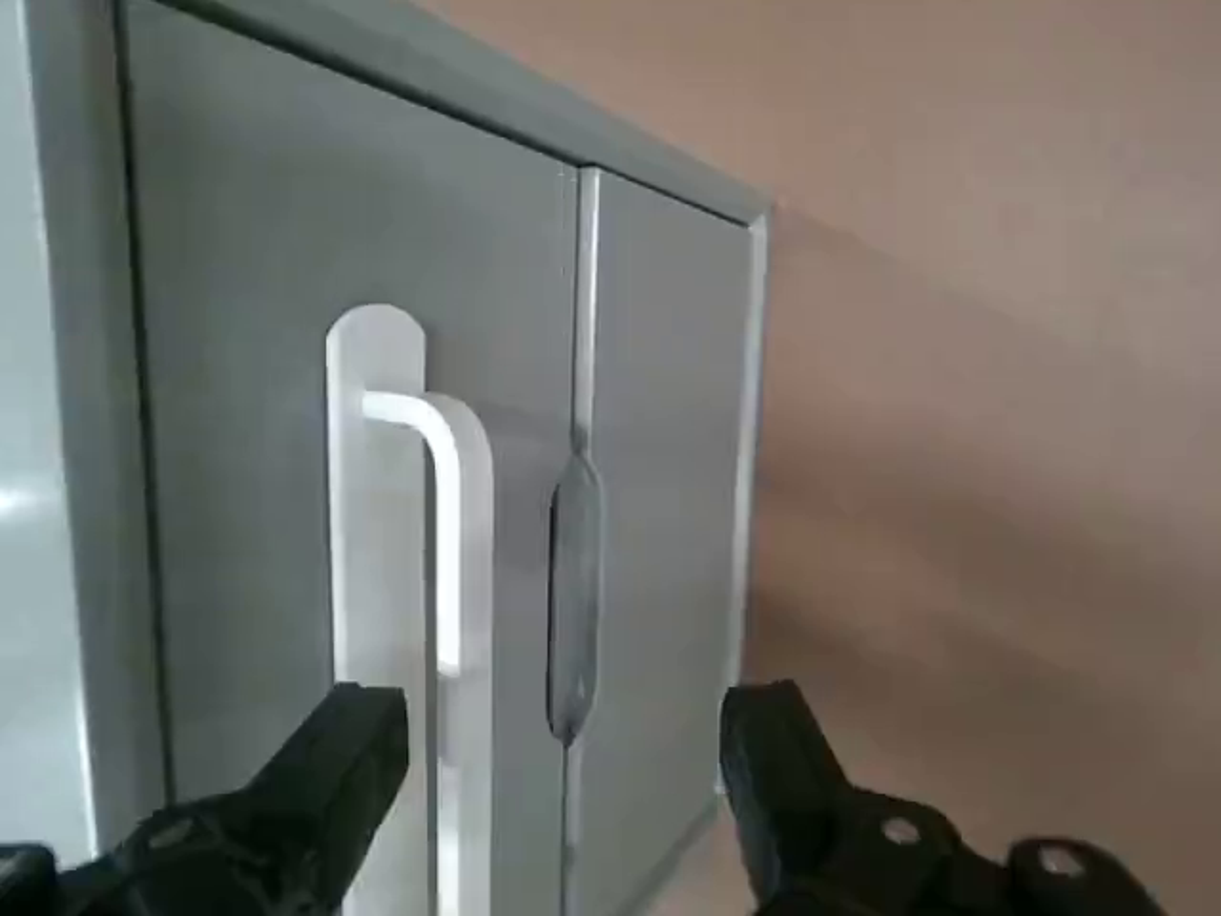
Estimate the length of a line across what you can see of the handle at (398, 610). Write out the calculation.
Real span ≈ 3.8 cm
Opposite edges: (332, 612), (490, 609)
Span in pixels = √((490 - 332)² + (612 - 609)²) = 158 px
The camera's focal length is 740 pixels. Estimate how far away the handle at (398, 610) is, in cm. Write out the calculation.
Distance = focal length · real span / span in pixels = 740 · 3.8 / 158 = 17.8 cm
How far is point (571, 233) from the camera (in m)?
0.248
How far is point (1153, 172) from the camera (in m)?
0.303
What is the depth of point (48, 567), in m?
0.129
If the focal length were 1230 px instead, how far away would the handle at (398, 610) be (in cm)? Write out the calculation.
Distance = focal length · real span / span in pixels = 1230 · 3.8 / 158 = 29.6 cm
